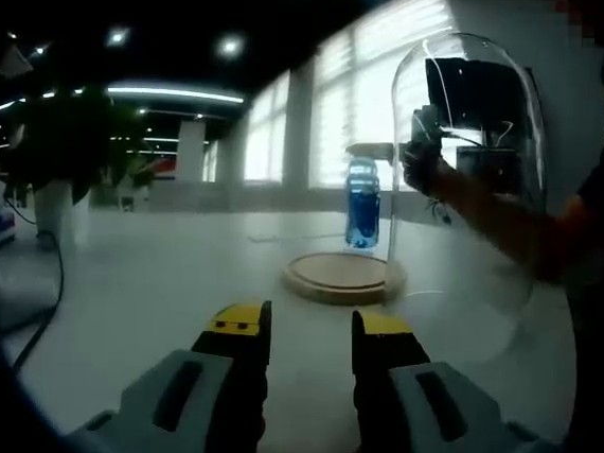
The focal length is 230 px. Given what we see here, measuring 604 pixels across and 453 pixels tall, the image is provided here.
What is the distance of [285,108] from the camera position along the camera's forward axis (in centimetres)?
305.9

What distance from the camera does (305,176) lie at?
2.638 metres

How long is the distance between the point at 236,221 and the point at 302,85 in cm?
265.0

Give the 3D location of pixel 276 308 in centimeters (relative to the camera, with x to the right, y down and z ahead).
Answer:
(-2.8, 8.7, 22.7)

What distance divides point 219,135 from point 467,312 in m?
5.807

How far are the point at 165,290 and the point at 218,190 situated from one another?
3.166ft

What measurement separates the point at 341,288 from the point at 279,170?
307.8 centimetres

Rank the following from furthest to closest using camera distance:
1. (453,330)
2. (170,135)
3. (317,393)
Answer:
(170,135)
(453,330)
(317,393)

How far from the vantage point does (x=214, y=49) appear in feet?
7.602

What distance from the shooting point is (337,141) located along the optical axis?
2169mm

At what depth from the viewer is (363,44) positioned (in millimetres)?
1685

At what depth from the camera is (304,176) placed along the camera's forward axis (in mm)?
2648

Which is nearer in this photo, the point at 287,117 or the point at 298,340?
the point at 298,340

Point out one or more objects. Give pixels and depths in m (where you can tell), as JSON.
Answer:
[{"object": "black cable", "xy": [40, 332]}, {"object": "clear glass dome cover", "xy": [466, 185]}, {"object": "blue Mizone bottle", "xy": [362, 206], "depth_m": 0.442}]

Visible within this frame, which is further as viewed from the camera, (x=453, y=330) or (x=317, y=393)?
(x=453, y=330)

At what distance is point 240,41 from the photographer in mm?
2298

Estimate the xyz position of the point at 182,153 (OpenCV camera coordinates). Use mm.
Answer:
(-2926, -1698, 4686)

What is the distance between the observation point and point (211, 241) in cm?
50.3
